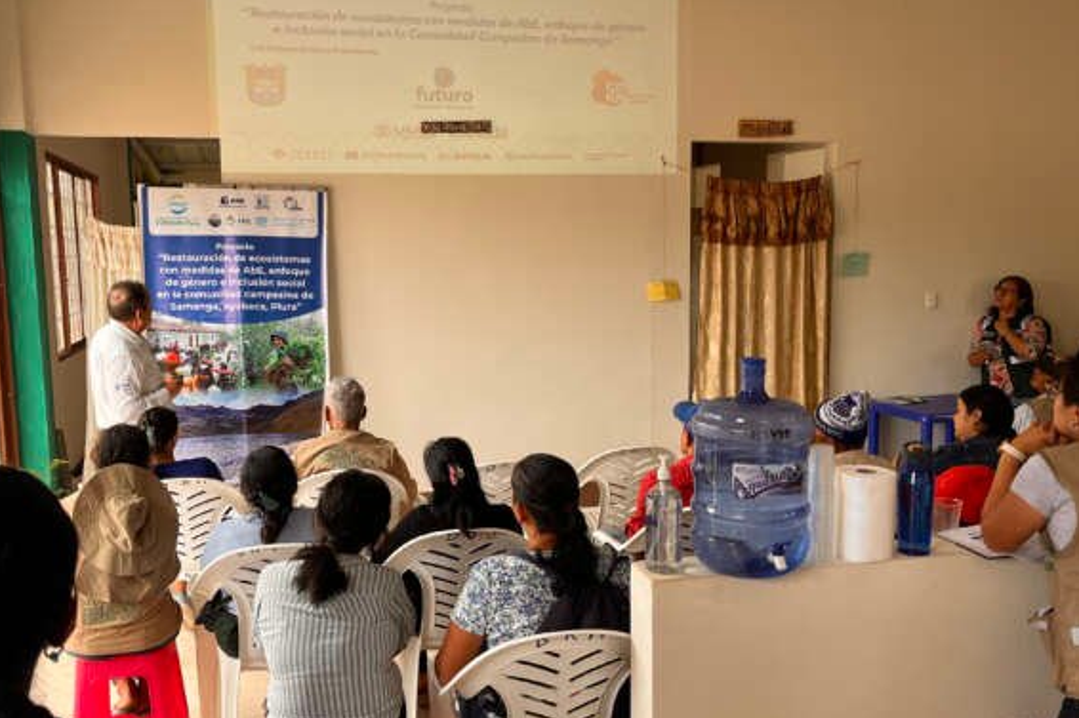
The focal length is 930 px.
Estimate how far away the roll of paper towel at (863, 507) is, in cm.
183.5
